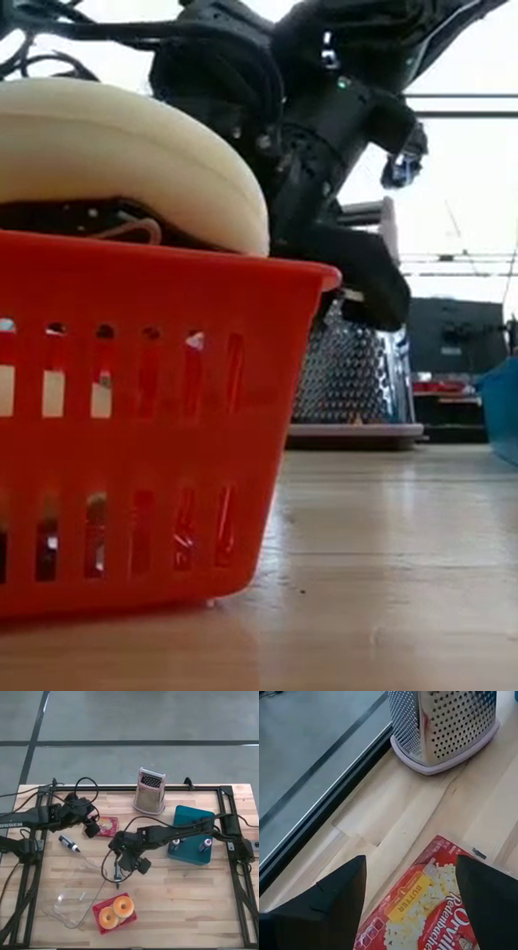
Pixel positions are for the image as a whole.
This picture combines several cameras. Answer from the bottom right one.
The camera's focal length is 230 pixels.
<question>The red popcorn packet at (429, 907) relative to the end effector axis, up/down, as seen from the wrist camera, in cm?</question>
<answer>Offset is 11.2 centimetres down.</answer>
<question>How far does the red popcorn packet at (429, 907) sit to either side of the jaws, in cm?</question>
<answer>That's 2.9 centimetres to the right.</answer>
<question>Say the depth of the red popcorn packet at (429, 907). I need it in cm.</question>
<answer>I'd estimate 24.4 centimetres.</answer>
